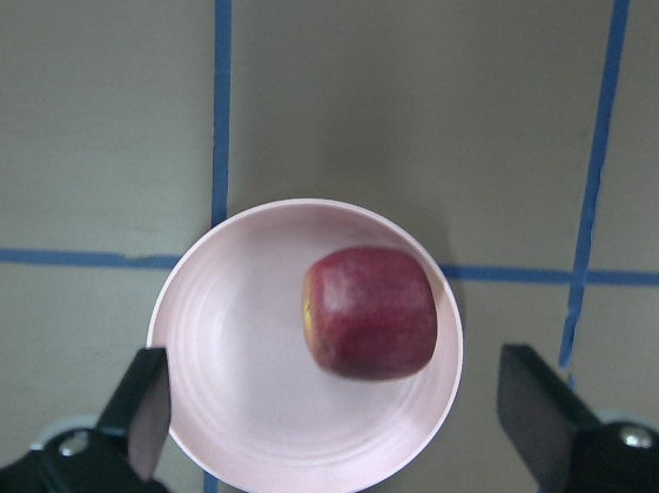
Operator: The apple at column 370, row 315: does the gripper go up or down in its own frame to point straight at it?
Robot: down
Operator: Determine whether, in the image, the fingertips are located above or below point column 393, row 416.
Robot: above
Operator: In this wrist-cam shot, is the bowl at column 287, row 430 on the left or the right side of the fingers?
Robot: left
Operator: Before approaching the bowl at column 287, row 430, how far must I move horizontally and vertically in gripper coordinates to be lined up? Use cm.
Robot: left by 2.0cm and down by 14.4cm
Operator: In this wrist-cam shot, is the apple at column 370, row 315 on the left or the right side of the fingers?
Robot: right
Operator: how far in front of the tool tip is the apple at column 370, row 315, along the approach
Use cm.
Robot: about 12.1cm
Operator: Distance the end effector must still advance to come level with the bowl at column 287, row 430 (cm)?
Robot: about 19.2cm
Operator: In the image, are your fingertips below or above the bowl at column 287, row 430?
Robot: above
